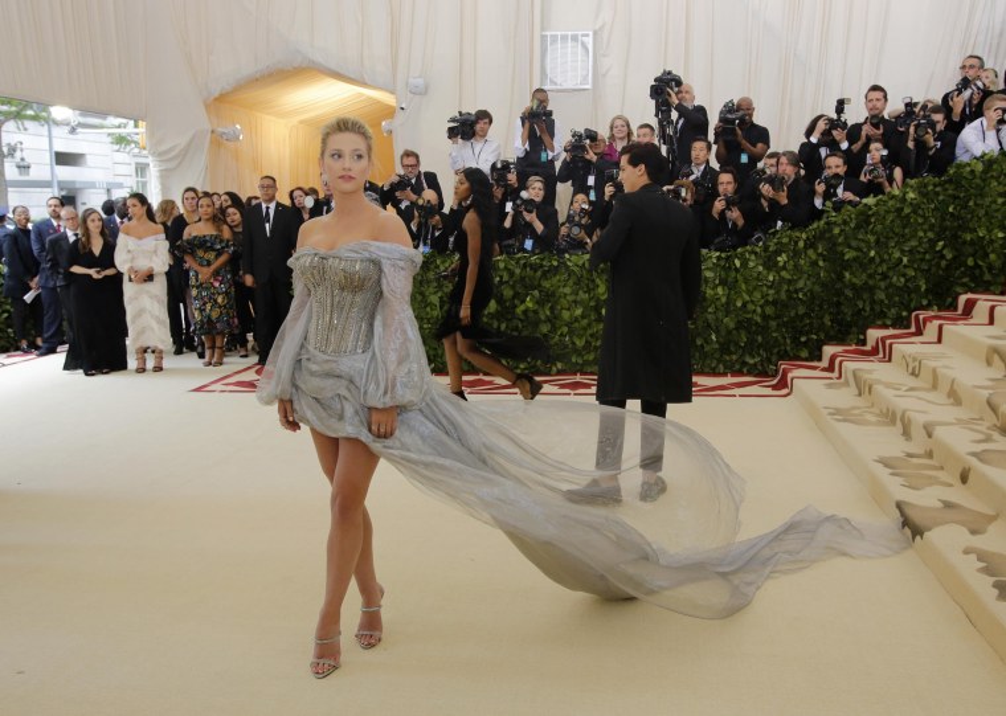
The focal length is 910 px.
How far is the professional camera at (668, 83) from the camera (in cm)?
856.2
